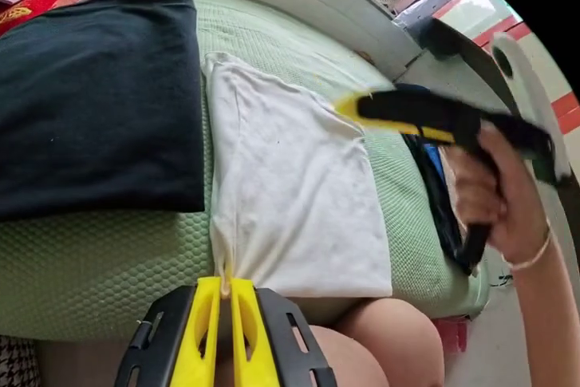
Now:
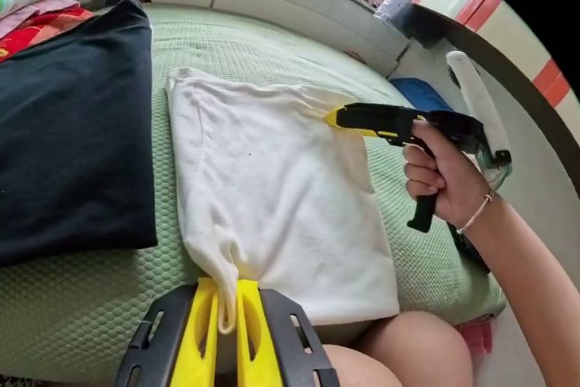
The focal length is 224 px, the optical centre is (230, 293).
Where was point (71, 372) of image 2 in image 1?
[97, 330]
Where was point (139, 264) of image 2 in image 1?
[180, 227]
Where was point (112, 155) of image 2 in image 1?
[167, 122]
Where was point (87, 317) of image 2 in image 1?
[126, 274]
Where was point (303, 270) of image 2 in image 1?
[320, 248]
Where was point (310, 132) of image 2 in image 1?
[327, 129]
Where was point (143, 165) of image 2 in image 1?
[196, 137]
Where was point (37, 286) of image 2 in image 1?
[74, 240]
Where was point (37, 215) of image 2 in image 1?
[90, 166]
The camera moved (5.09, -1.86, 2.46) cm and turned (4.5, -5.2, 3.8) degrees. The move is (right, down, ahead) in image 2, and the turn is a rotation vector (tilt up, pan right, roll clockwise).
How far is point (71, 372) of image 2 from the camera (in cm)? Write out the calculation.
Match in image 1: (97, 330)
Lens distortion: too large to triangulate
Depth ≈ 19.2 cm
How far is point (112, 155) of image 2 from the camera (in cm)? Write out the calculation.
Match in image 1: (167, 122)
Lens distortion: too large to triangulate
Depth ≈ 15.5 cm
